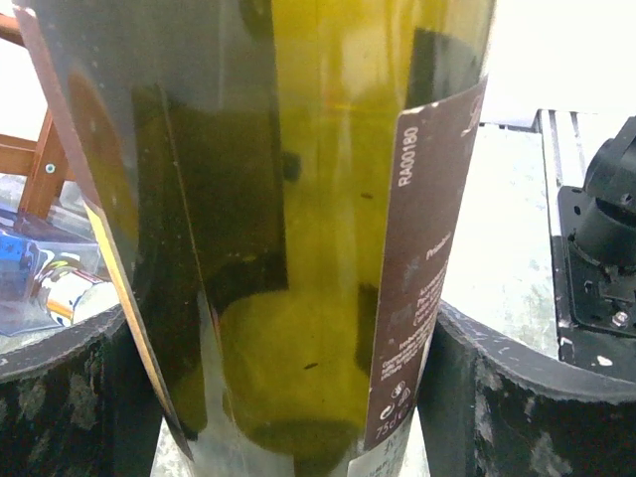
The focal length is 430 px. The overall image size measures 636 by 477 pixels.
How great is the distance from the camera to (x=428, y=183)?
6.5 centimetres

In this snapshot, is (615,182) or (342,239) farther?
(615,182)

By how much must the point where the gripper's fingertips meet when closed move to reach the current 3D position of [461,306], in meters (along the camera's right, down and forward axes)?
(0.143, 0.046, 0.257)

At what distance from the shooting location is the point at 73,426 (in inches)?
3.22

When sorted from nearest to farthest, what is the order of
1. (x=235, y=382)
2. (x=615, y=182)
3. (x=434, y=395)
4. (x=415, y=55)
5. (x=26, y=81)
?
1. (x=415, y=55)
2. (x=235, y=382)
3. (x=434, y=395)
4. (x=615, y=182)
5. (x=26, y=81)

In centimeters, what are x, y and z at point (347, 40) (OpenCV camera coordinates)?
(0.3, -2.3, 5.0)

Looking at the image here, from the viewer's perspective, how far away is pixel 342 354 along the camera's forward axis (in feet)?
0.257

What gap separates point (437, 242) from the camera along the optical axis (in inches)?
2.90

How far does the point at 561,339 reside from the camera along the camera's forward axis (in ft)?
1.236

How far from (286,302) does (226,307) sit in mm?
10

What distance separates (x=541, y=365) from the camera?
8.2 centimetres

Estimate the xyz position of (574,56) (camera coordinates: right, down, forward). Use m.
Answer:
(0.346, -0.245, 0.577)

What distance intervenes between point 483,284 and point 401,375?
1.198 feet

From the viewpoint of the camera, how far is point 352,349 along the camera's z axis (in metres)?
0.078

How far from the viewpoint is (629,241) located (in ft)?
1.276

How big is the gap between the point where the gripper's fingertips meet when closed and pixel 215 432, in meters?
0.064

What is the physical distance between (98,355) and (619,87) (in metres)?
0.717

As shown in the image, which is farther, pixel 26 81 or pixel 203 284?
pixel 26 81

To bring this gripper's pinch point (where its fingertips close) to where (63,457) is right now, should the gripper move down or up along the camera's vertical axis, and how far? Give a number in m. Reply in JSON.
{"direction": "down", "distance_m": 0.023}

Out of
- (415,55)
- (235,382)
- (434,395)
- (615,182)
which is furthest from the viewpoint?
(615,182)

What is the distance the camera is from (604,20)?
537mm

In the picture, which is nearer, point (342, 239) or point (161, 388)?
point (342, 239)

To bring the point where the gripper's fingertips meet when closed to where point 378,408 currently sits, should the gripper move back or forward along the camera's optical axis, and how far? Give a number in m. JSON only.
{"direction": "back", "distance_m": 0.059}

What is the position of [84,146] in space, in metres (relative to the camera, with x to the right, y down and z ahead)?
(-0.033, -0.013, 0.060)

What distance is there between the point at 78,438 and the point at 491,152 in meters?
0.588

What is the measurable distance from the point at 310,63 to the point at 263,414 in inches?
2.63

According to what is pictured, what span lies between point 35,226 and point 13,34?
193 mm
